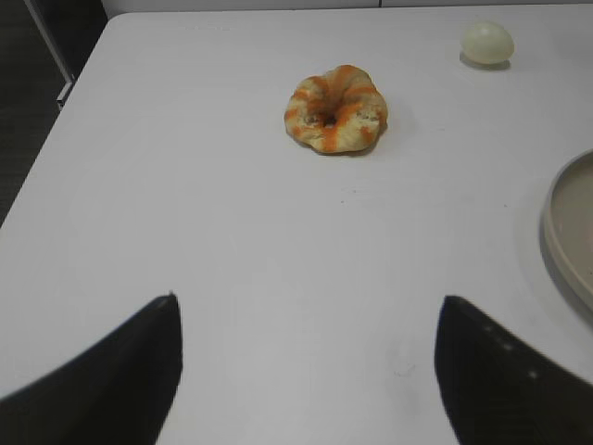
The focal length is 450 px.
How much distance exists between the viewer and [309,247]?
38.2 centimetres

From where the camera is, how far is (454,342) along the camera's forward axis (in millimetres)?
106

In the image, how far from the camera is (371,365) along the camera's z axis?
322 millimetres

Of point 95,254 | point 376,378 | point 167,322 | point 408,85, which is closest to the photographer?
point 167,322

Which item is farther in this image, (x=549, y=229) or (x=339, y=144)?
(x=339, y=144)

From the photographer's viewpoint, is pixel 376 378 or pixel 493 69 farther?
pixel 493 69

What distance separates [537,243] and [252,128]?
28.9 centimetres

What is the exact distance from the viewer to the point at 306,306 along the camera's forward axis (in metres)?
0.35

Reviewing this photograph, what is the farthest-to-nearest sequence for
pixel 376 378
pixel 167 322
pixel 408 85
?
pixel 408 85
pixel 376 378
pixel 167 322

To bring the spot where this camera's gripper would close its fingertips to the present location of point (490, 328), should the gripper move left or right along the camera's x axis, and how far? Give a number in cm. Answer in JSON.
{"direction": "right", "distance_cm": 3.9}

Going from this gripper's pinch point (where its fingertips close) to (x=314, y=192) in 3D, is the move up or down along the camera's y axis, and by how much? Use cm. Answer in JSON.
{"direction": "up", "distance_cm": 4.8}

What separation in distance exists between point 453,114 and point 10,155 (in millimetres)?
1320

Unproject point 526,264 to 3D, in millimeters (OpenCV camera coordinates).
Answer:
(187, 46, 378)

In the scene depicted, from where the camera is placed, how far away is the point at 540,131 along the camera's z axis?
48.4 centimetres

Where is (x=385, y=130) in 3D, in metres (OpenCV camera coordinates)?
(0.091, -0.083, 0.478)

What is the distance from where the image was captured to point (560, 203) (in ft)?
1.29

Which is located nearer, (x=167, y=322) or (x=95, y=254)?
(x=167, y=322)

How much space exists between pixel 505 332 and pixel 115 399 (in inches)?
3.11

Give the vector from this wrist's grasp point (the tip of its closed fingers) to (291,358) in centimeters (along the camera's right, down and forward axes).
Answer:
(-0.8, 7.4, 20.3)

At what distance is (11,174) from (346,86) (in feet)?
3.95

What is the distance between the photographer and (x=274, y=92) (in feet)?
1.68

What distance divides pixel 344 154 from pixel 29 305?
29.8 centimetres

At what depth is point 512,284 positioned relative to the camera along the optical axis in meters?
0.37

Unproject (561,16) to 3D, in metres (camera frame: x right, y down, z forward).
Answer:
(0.364, -0.267, 0.636)

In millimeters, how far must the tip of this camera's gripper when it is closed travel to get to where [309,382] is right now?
212

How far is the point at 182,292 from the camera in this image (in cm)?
35.3

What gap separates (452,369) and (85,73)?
53.8 centimetres
